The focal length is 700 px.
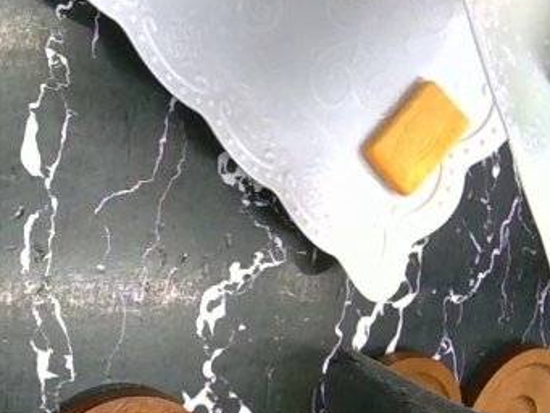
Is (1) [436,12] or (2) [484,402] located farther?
(2) [484,402]

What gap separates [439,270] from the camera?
449 mm

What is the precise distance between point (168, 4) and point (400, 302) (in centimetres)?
22.7

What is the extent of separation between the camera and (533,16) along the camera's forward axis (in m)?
0.254

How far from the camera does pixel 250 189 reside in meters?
0.360

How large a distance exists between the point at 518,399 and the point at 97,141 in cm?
35.6

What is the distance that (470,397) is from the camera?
48.0 cm

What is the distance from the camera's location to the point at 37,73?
28.7cm

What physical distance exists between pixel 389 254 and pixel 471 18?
193 millimetres

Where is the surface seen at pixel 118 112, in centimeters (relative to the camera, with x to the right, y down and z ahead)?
(-7.0, -4.2, 31.1)

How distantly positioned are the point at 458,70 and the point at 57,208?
241mm

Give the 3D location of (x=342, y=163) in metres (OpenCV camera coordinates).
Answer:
(0.033, -0.022, 0.386)

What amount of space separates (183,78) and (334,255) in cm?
12.2

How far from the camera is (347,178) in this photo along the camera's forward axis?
0.389 metres

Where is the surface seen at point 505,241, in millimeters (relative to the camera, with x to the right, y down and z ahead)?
(142, 24, 480)

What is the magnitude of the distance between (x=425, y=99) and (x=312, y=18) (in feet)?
0.266

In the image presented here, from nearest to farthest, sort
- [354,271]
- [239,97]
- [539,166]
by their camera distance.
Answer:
[539,166], [239,97], [354,271]

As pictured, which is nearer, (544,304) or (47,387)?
(47,387)

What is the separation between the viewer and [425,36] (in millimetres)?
406

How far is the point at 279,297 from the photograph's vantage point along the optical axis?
0.382 meters

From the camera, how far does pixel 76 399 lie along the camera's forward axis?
12.60 inches

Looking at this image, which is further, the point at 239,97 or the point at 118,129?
the point at 239,97

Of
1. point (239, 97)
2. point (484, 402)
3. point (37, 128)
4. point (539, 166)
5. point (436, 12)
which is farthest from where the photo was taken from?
point (484, 402)
